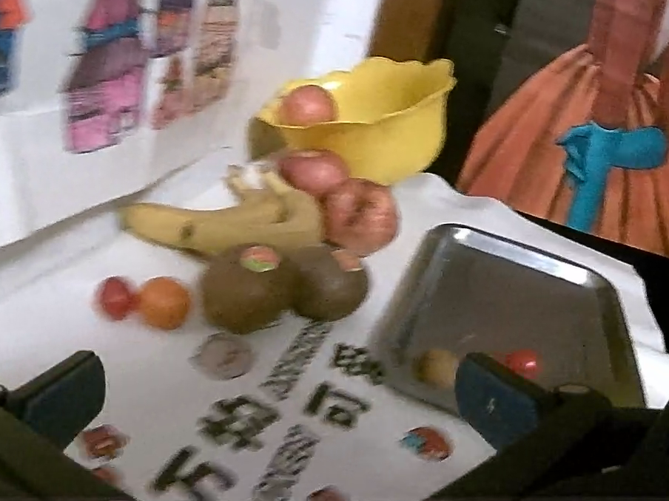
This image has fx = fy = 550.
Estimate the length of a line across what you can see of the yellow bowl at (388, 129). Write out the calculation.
Physical span ~ 19.6 cm
Edge pixels: (257, 116), (445, 123)
Apparent span = sqrt((445 - 257)**2 + (123 - 116)**2) = 188 px
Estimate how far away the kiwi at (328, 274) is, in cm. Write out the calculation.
Physical span ~ 5.0 cm
Edge pixels: (327, 245), (332, 321)
Apparent span = sqrt((332 - 327)**2 + (321 - 245)**2) = 76 px
Distance from the camera = focal length * physical span / apparent span = 550 * 5.0 / 76 = 36.2 cm
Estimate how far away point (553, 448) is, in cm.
7.0
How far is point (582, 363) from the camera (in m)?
0.376
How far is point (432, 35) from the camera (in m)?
0.685
